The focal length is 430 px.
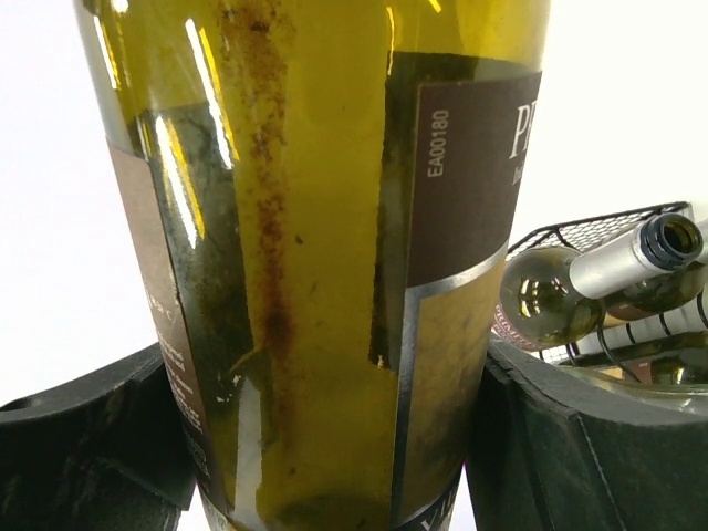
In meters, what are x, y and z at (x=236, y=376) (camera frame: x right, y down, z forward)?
(-0.020, 0.017, 0.070)

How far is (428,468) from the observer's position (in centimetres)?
3.0

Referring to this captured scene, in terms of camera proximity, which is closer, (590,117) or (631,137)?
(631,137)

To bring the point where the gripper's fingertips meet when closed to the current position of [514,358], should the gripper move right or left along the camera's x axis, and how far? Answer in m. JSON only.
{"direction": "right", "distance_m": 0.043}

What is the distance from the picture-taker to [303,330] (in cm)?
6.5

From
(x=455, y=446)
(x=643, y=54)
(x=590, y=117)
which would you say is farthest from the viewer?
(x=590, y=117)

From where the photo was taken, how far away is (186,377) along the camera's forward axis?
77 mm

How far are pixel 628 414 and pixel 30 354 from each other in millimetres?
627

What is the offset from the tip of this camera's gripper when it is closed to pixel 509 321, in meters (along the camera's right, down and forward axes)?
(0.120, 0.019, 0.172)

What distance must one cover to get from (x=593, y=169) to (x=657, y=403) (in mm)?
281

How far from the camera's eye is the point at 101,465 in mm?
31

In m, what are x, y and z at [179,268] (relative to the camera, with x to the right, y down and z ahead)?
(-0.026, 0.000, 0.064)

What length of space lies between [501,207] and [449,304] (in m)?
0.018

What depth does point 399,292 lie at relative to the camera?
6.4 centimetres

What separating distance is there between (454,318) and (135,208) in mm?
52

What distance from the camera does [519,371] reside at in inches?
3.54

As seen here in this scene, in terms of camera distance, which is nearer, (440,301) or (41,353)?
(440,301)

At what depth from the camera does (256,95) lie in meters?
0.051

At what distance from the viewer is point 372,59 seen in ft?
0.162

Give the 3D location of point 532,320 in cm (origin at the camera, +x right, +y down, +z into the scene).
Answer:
(12.6, 3.5, 30.9)

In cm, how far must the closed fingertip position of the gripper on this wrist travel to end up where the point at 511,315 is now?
20.8

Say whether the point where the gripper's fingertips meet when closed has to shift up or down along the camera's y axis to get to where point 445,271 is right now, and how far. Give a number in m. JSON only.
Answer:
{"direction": "up", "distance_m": 0.019}

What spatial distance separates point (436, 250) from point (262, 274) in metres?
0.025

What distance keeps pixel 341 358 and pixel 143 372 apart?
4.4cm

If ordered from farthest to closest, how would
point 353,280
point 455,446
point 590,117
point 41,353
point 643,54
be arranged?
point 41,353 > point 590,117 > point 643,54 > point 353,280 > point 455,446

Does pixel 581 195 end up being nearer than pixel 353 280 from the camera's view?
No

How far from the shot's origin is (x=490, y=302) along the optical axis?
78 millimetres
